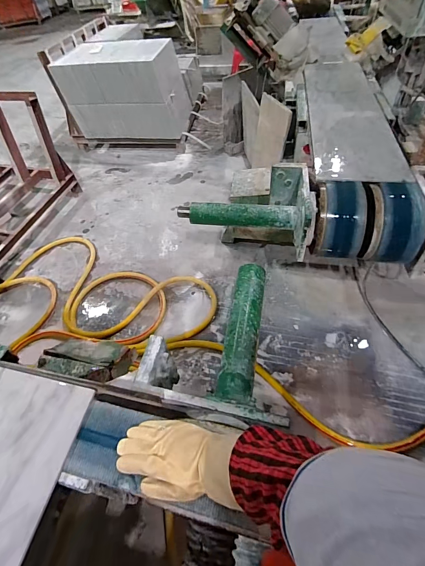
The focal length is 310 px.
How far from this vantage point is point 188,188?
2.14 metres

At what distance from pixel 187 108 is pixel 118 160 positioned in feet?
2.42

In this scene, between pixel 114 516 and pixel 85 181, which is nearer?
pixel 114 516

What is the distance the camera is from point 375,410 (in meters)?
1.32

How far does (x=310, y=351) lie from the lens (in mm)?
1446

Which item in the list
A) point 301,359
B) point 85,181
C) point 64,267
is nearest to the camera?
point 301,359

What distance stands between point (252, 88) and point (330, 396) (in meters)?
1.84

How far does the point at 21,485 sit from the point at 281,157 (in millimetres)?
1672

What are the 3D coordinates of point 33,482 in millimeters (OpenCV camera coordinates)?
(-306, 328, 554)

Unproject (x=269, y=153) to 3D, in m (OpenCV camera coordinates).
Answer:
(0.336, -0.787, 1.749)

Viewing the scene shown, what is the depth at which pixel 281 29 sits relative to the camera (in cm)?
150.6

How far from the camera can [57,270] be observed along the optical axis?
175.7cm

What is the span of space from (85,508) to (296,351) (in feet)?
3.11

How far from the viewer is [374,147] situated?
110.2 centimetres

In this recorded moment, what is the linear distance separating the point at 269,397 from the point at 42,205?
70.97 inches

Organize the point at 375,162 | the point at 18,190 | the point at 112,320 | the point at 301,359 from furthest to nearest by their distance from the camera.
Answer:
1. the point at 18,190
2. the point at 112,320
3. the point at 301,359
4. the point at 375,162

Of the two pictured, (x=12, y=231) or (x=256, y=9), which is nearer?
(x=256, y=9)

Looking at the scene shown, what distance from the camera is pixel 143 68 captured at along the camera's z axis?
1831 millimetres

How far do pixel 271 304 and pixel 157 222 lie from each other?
0.91m

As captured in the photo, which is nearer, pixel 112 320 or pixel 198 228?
pixel 112 320

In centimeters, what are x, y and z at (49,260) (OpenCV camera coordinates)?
(-99.8, -15.6, 180.3)

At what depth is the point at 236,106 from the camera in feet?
7.08

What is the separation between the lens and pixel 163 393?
0.67 metres
